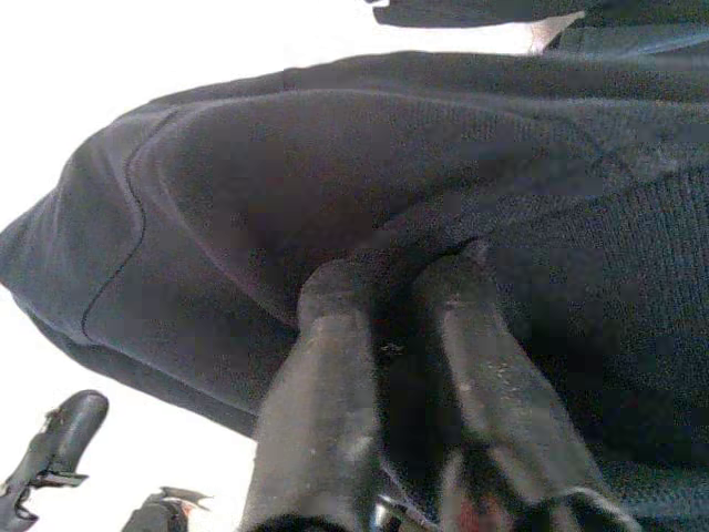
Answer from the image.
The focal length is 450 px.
depth check: the point at [146, 236] vs the point at [543, 155], which is farther the point at [146, 236]
What's the depth to the point at [215, 378]? That's 117 millimetres.
Along the viewing direction, how far away is the point at [690, 394]? It's 80 millimetres away.
Camera-wise, the point at [373, 188] or the point at [352, 308], which is closer? That's the point at [352, 308].
What's the depth to the point at [239, 133]? It's about 106 millimetres away.
how far away is the point at [373, 188] from the point at [215, 378] Somewhere around 65 millimetres.
The point at [543, 155] and the point at [690, 394]: distance? Straight line: 51 millimetres.
Now find how far the point at [146, 236] is from the point at [239, 133]. 53 millimetres
